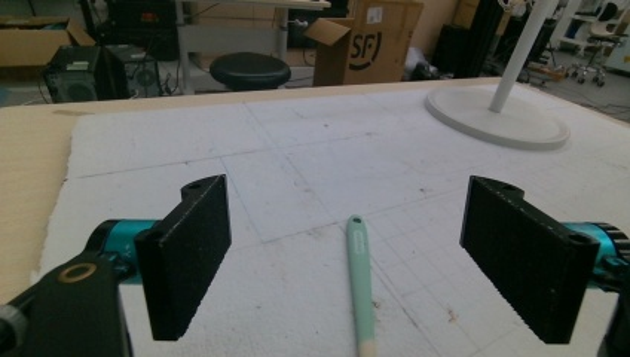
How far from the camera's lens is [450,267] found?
23.9 centimetres

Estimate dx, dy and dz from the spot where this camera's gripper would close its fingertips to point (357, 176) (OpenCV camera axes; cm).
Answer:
(3.3, -0.9, 21.2)

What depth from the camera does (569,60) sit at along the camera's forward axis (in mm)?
3769

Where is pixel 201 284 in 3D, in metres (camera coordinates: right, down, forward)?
(-0.028, 0.027, 0.080)

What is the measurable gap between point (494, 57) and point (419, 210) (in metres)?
3.536

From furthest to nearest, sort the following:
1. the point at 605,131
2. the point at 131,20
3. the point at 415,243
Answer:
the point at 131,20, the point at 605,131, the point at 415,243

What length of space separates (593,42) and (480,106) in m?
4.621

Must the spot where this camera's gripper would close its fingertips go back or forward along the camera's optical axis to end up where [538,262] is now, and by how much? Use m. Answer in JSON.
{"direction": "back", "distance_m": 0.042}

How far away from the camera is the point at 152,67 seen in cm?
150.4

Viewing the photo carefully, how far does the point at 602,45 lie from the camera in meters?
3.677

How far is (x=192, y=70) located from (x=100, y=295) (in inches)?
87.32

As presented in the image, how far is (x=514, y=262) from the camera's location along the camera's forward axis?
8.0cm

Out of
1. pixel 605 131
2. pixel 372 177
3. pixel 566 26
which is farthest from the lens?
pixel 566 26

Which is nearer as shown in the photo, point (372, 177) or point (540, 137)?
point (372, 177)

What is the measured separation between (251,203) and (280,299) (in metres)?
0.096

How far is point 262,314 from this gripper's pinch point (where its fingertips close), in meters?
0.116

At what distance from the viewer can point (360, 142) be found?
38.7cm

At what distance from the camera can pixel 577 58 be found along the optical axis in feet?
12.560

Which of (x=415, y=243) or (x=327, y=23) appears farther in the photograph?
(x=327, y=23)

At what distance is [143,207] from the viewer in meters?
0.255

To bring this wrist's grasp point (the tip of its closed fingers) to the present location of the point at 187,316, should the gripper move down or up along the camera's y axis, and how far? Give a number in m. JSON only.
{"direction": "down", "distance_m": 0.024}

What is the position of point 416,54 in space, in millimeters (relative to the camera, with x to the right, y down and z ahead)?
(795, -967, 2515)

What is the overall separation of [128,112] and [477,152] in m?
0.430

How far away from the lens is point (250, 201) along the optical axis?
276mm

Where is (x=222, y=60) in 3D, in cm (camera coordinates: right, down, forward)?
(-37.0, -46.8, 127.8)

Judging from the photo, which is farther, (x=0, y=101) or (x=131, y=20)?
(x=131, y=20)

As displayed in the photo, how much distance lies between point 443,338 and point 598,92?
4.070 m
